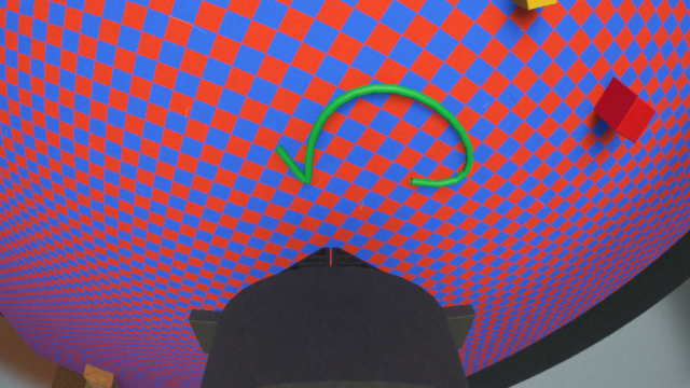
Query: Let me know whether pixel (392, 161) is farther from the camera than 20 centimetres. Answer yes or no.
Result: Yes
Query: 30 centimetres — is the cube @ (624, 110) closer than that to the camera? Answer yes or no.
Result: Yes
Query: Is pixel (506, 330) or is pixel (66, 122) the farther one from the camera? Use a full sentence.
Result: Comparing how far pixel (506, 330) and pixel (66, 122) are from the camera, the farther is pixel (506, 330).
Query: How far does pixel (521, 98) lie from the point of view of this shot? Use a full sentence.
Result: The depth of pixel (521, 98) is 22.0 centimetres.
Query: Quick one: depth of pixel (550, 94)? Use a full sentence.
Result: Pixel (550, 94) lies at roughly 21.6 centimetres from the camera.
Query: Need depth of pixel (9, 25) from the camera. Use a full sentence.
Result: The range from the camera to pixel (9, 25) is 14.5 centimetres.
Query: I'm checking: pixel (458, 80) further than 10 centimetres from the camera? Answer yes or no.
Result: Yes
